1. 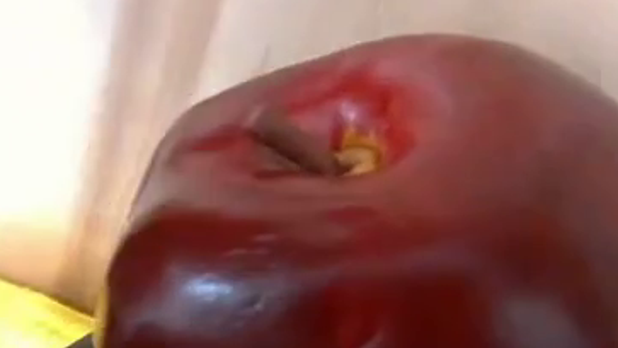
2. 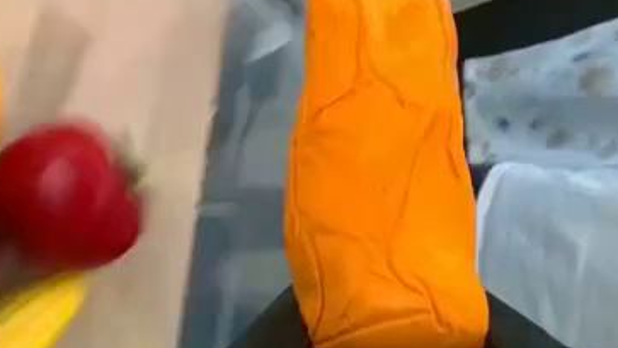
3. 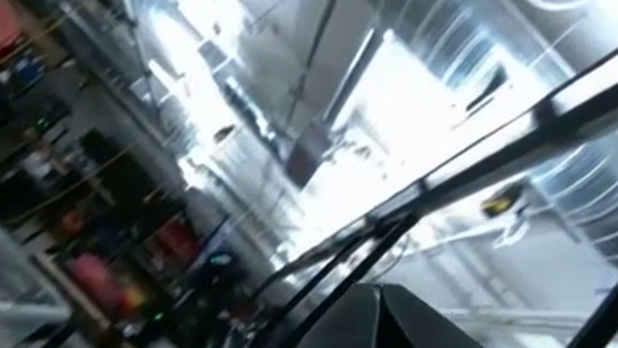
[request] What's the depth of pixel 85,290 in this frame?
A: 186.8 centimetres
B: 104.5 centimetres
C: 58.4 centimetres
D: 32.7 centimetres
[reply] A: 186.8 centimetres
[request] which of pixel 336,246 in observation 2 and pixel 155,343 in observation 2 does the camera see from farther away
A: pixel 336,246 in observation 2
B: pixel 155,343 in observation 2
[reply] B: pixel 155,343 in observation 2
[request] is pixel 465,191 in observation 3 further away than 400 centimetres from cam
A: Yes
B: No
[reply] B: No
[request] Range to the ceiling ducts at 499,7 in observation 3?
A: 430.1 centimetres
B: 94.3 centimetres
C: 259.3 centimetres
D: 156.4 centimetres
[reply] C: 259.3 centimetres
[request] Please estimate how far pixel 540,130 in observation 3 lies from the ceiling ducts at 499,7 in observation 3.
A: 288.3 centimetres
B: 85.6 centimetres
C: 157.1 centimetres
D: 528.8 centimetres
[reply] B: 85.6 centimetres
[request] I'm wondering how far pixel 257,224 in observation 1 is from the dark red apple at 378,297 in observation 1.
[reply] 1.6 centimetres
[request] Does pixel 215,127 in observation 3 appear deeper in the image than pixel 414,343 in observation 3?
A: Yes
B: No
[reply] A: Yes
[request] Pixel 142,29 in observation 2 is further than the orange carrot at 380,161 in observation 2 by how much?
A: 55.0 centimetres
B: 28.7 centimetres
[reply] B: 28.7 centimetres
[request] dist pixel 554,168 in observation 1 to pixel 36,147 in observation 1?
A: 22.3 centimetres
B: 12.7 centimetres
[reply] B: 12.7 centimetres
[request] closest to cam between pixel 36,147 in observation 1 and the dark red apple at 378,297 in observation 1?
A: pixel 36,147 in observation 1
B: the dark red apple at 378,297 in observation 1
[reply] B: the dark red apple at 378,297 in observation 1
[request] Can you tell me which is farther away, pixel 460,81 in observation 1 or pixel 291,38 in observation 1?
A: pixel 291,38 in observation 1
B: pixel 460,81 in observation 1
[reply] A: pixel 291,38 in observation 1
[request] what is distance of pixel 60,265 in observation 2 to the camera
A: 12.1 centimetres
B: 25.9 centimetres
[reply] B: 25.9 centimetres
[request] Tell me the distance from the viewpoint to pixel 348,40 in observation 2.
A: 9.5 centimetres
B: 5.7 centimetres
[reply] A: 9.5 centimetres
